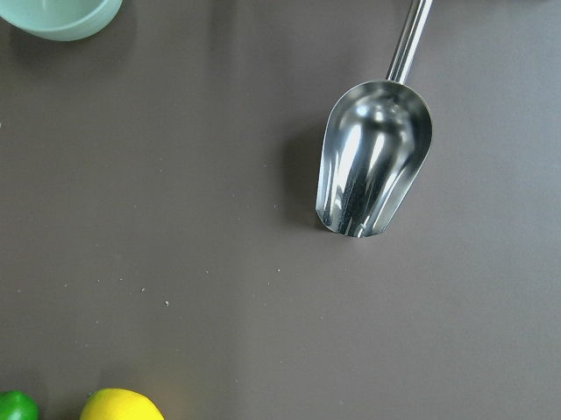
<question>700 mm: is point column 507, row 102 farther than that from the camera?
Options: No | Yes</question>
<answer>No</answer>
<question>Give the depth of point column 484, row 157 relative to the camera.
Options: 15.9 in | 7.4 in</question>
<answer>15.9 in</answer>
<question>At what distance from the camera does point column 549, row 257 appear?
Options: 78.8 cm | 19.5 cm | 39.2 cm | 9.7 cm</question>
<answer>39.2 cm</answer>
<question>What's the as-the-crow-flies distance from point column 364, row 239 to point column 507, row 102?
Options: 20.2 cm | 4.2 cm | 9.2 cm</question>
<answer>20.2 cm</answer>
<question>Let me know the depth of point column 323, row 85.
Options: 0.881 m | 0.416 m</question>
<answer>0.416 m</answer>
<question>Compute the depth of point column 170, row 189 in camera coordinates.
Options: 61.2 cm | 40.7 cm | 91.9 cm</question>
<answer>40.7 cm</answer>
